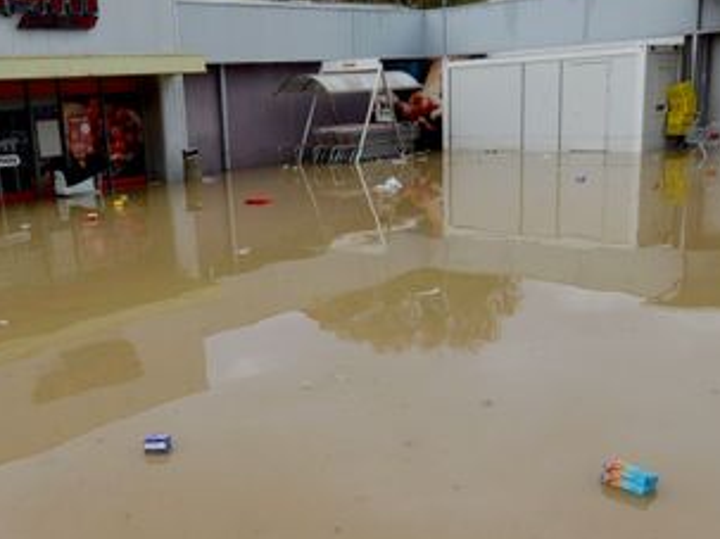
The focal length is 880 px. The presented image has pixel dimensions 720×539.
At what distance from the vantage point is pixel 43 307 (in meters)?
7.95

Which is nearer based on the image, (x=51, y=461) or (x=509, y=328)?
(x=51, y=461)

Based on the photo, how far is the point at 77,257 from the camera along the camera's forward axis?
10.4 m

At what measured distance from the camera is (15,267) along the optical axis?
10.0 metres

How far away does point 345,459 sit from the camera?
4.47 metres

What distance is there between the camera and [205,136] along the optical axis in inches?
822

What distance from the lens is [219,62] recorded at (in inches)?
802

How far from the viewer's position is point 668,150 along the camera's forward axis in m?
20.0

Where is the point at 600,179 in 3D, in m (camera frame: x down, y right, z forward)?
(-1.51, 4.02, 15.70)

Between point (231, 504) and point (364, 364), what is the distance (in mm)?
2140

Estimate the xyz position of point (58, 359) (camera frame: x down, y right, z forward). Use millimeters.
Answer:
(671, -2251, 6328)

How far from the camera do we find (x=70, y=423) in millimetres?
5044

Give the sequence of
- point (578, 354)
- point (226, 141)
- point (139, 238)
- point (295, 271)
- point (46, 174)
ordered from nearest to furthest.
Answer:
point (578, 354) → point (295, 271) → point (139, 238) → point (46, 174) → point (226, 141)

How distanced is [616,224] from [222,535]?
8.70 m

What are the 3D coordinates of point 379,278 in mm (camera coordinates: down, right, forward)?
(99, 163, 8580)

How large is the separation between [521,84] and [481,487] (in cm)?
1740

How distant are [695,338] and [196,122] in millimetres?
15902

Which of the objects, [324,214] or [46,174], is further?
[46,174]

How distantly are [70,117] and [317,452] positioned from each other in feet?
47.5

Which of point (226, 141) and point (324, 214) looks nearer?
point (324, 214)

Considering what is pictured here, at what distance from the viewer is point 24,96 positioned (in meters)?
16.5

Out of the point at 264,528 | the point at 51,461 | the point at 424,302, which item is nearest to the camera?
the point at 264,528

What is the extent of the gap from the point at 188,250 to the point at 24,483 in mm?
6567
